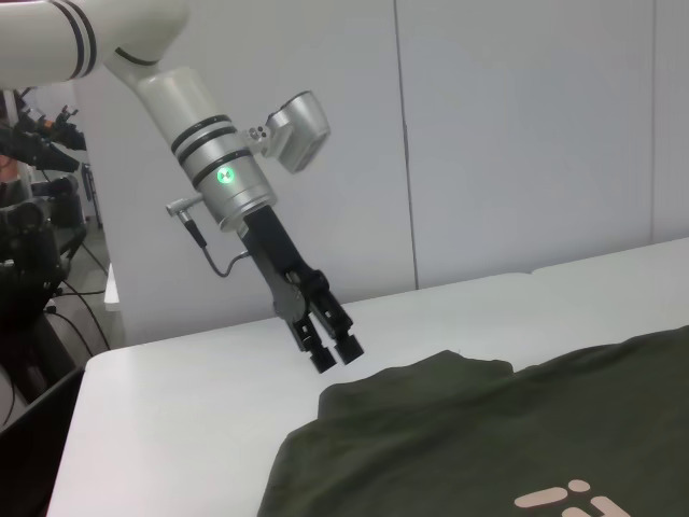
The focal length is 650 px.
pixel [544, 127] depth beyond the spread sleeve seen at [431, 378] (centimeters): 29.5
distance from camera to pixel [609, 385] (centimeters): 59.1
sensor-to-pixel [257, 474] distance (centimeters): 51.6
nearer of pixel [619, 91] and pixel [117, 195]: pixel [117, 195]
